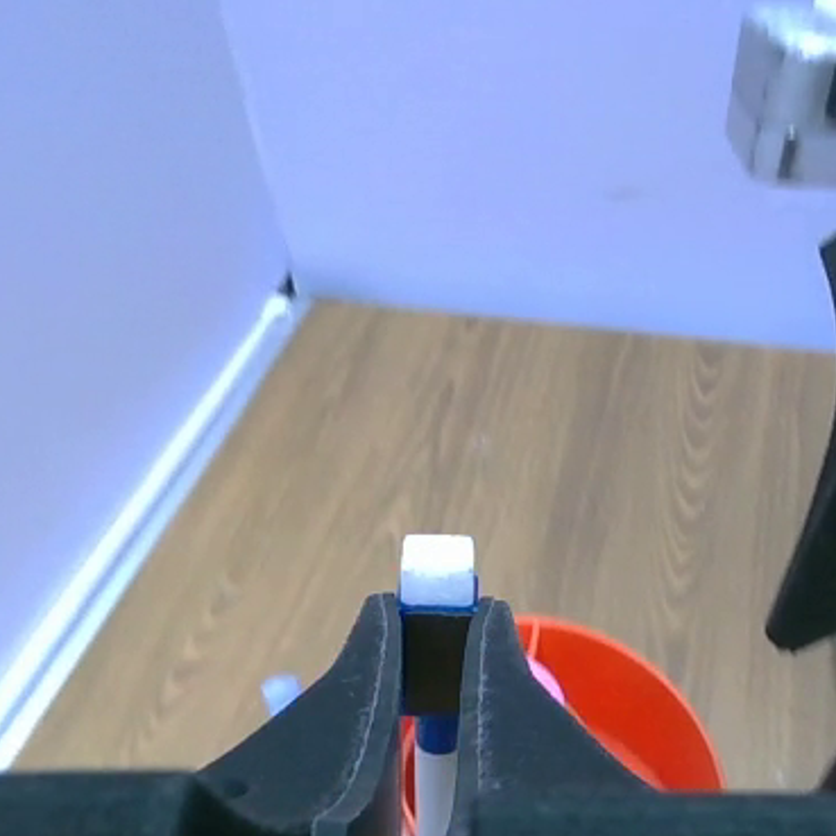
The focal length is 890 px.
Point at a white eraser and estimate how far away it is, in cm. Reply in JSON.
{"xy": [440, 567], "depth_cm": 13.9}
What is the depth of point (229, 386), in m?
0.617
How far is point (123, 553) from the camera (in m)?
0.521
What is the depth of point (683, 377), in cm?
57.5
